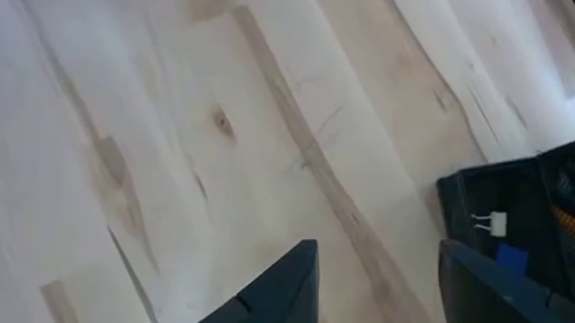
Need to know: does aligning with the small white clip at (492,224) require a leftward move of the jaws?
no
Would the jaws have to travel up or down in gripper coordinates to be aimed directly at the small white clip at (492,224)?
down
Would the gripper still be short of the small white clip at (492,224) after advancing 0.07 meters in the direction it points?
yes
